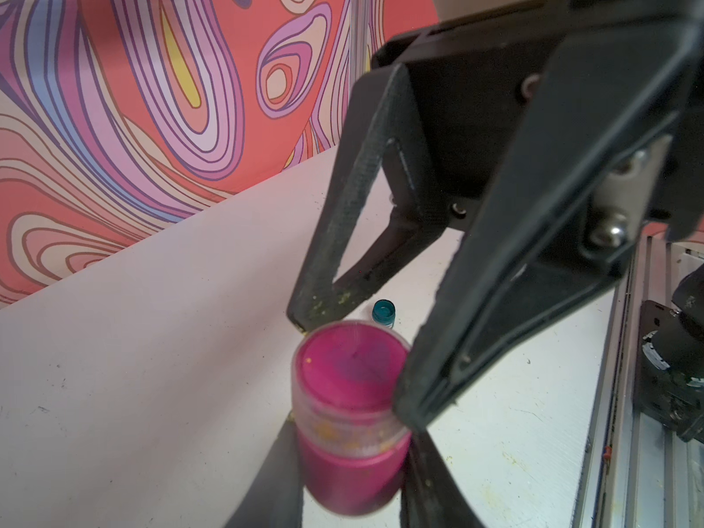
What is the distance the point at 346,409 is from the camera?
0.069 m

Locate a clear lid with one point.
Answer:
[351, 375]

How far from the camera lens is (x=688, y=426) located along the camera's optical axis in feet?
1.101

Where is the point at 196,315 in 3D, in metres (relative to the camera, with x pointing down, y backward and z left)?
(0.070, -0.430, 0.227)

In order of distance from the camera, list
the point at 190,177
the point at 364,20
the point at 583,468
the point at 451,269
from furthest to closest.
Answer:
the point at 364,20
the point at 190,177
the point at 583,468
the point at 451,269

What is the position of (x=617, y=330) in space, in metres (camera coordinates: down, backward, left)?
(0.090, -0.438, -0.388)

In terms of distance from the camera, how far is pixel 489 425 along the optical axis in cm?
34.1

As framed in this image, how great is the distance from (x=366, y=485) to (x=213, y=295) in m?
0.440

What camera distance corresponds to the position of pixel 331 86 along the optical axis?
786mm

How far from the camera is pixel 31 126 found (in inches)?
15.36

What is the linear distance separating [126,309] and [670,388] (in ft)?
2.377

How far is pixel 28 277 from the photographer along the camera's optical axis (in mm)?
449

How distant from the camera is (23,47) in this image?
359 mm

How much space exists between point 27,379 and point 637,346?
0.798 metres

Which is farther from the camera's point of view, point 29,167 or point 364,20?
point 364,20

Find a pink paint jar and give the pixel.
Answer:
(350, 475)

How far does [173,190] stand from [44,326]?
28.2 centimetres

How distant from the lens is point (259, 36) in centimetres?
58.2

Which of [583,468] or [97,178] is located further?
[97,178]
